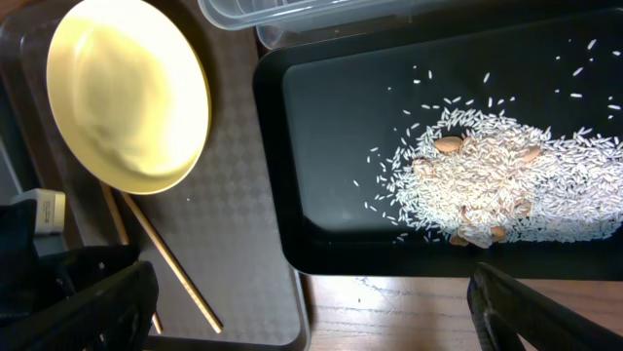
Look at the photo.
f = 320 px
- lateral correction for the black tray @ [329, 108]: Right
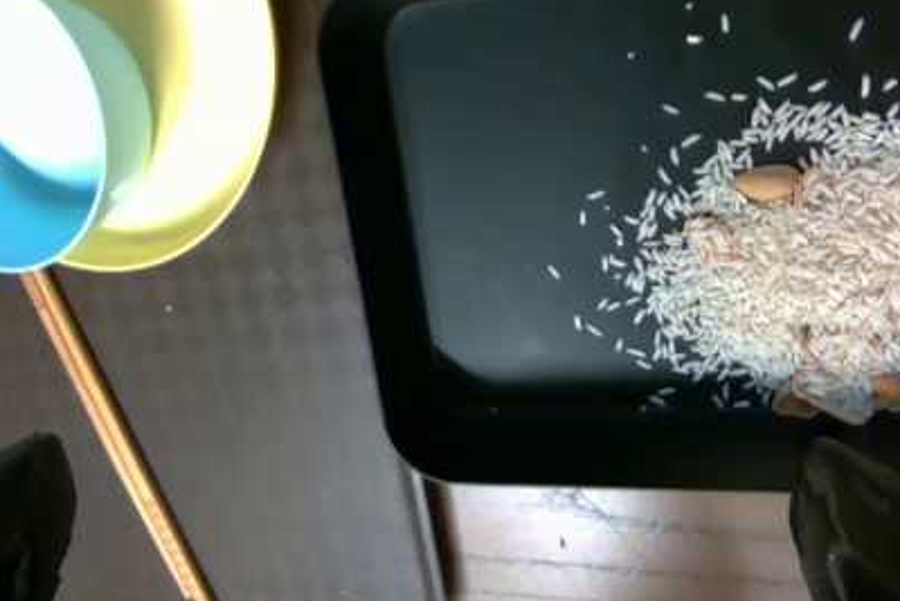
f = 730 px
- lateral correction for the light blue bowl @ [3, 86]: Left
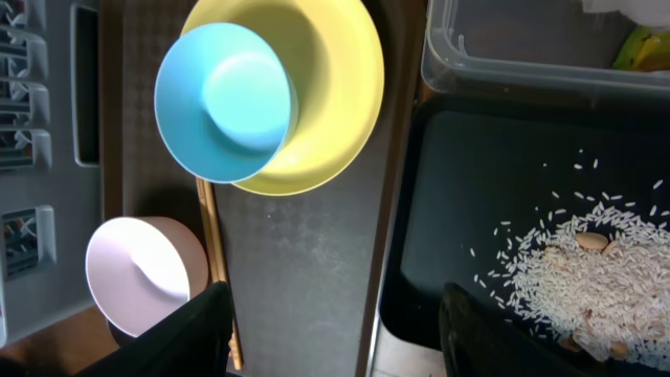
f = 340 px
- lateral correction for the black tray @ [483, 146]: Right
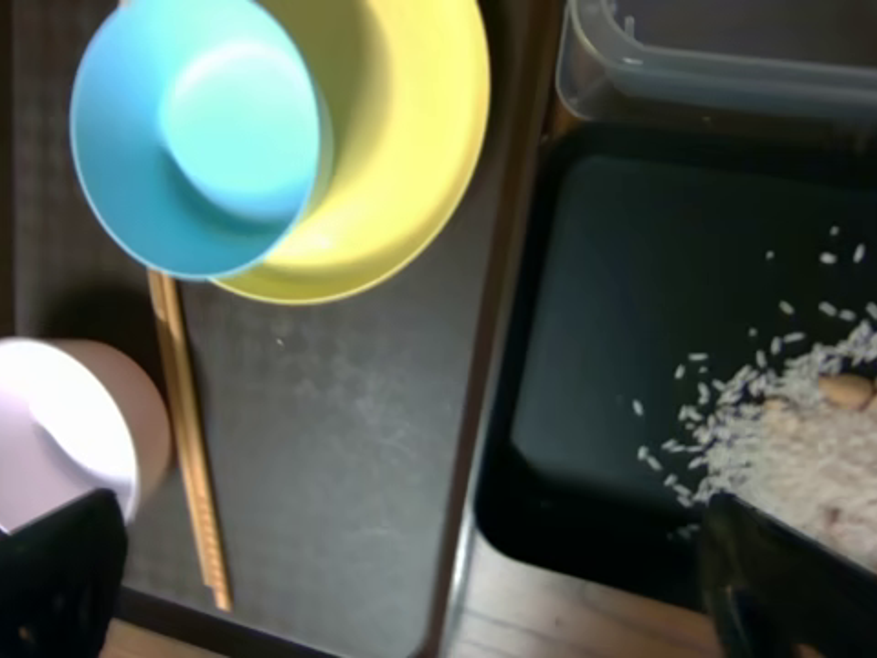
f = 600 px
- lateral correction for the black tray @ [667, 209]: Right
